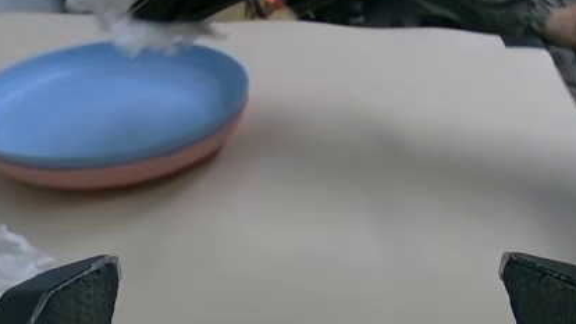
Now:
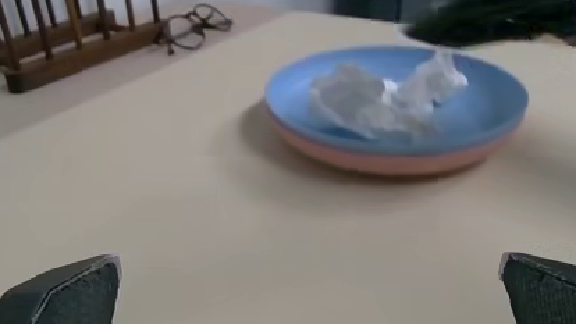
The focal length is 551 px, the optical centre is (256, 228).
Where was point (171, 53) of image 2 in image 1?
out of view
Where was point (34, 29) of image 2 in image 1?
out of view
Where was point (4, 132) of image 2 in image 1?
out of view
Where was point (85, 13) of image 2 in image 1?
out of view
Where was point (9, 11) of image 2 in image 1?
out of view
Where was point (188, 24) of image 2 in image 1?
out of view
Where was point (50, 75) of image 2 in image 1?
out of view
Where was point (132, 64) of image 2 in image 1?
out of view
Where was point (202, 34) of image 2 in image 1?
out of view
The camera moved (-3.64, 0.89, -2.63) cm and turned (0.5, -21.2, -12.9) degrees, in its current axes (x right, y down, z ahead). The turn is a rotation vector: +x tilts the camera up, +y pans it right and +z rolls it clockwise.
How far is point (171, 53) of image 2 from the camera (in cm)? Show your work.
Match in image 1: out of view, so can't triangulate
Estimated depth ≈ 61.1 cm
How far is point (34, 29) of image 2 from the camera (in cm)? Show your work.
Match in image 1: out of view, so can't triangulate
Estimated depth ≈ 65.1 cm
